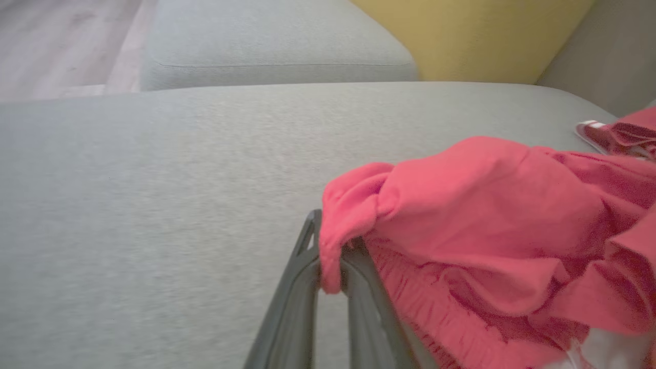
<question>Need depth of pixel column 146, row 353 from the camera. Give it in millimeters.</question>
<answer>I'd say 118mm.</answer>
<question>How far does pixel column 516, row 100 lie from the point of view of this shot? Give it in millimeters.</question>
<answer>That's 382mm.</answer>
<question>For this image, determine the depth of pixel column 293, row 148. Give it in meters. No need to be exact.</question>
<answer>Looks like 0.22m.</answer>
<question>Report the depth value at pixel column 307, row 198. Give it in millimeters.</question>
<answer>Maybe 189mm.</answer>
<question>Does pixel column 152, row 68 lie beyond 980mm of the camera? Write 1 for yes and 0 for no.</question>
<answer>0</answer>
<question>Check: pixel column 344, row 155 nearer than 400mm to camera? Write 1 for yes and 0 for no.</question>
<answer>1</answer>
